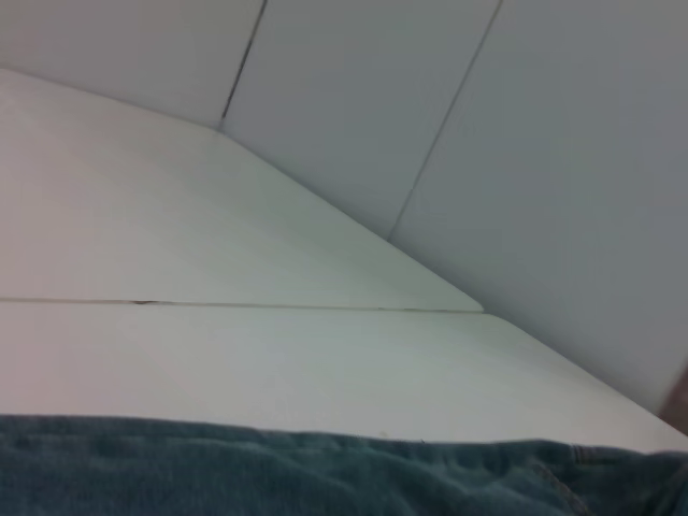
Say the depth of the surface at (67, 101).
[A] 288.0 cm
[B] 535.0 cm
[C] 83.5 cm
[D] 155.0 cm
C
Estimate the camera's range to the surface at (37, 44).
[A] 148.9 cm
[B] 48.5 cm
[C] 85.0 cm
C
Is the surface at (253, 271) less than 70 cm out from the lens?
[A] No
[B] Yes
B
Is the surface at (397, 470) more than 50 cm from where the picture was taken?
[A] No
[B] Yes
A
